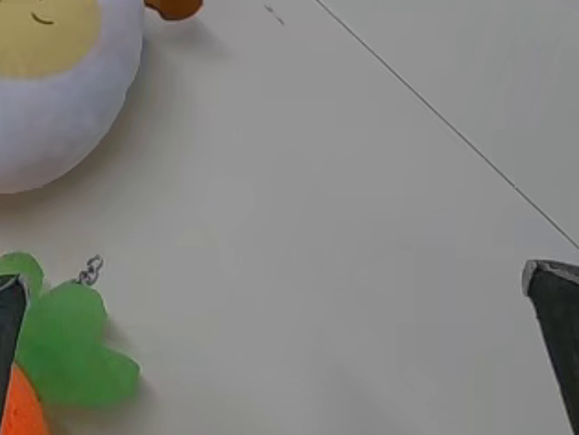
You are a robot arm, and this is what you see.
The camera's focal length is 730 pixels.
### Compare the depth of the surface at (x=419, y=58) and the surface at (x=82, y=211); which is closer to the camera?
The surface at (x=82, y=211)

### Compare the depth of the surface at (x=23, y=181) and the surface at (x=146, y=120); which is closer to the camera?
The surface at (x=23, y=181)

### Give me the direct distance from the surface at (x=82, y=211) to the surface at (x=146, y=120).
4.3 centimeters

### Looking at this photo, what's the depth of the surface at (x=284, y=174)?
25.3 centimeters

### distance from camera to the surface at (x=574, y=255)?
27.5 centimeters

